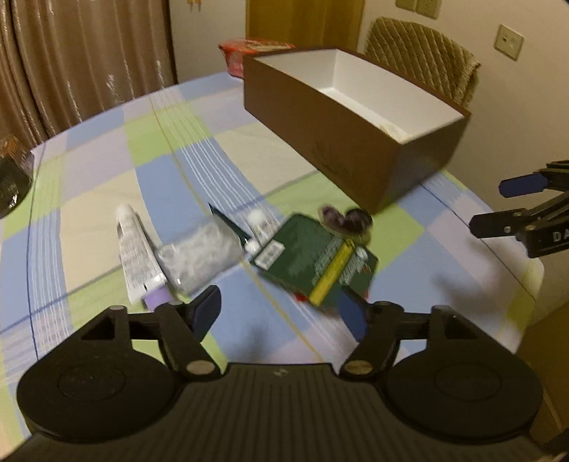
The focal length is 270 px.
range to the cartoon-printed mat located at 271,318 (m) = no cartoon-printed mat visible
